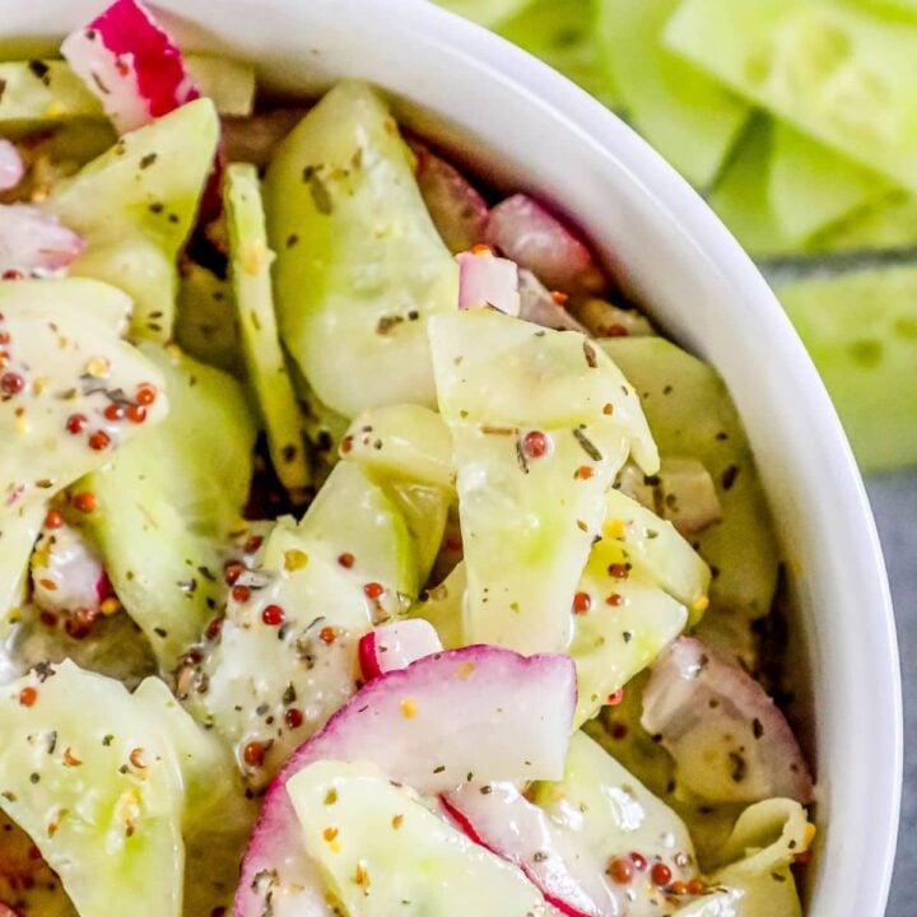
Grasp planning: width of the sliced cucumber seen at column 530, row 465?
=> approximately 0.9 in
